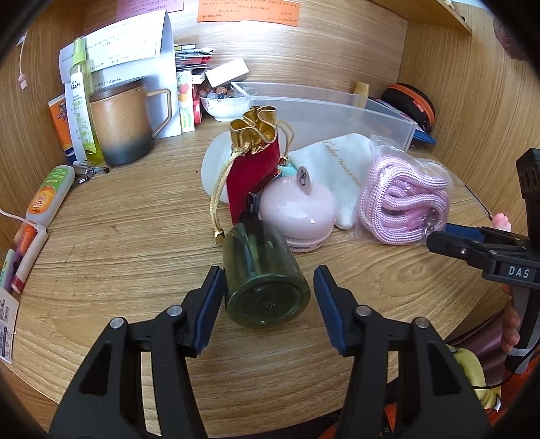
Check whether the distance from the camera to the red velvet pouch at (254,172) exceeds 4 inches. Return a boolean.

true

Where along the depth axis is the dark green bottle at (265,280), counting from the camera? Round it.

About 3 inches from the camera.

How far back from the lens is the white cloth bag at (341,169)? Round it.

Depth: 7 inches.

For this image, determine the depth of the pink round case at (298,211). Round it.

I'd estimate 5 inches.

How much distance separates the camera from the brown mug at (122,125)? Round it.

About 8 inches.

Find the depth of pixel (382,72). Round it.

Maybe 15 inches.

